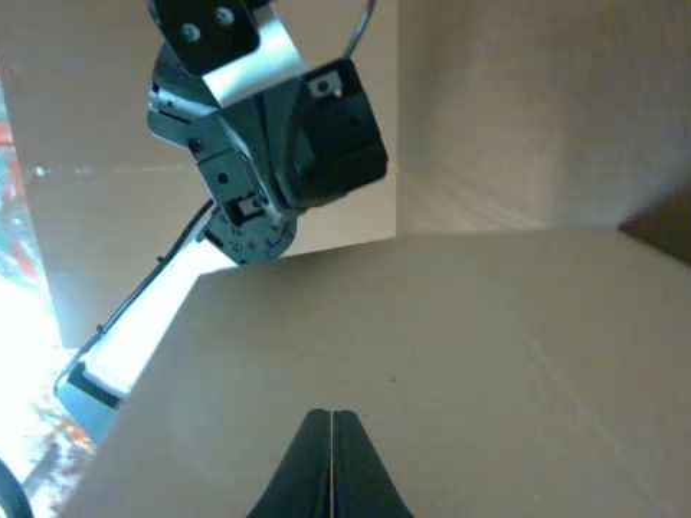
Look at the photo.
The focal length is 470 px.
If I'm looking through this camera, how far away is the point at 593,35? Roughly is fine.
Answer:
Approximately 10 in.
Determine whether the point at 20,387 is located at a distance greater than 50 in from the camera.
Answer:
Yes.
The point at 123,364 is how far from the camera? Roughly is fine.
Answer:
Approximately 16 in.
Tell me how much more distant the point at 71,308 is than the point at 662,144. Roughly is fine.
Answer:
Approximately 29 in.
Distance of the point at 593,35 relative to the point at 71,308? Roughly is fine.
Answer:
Approximately 41 in.
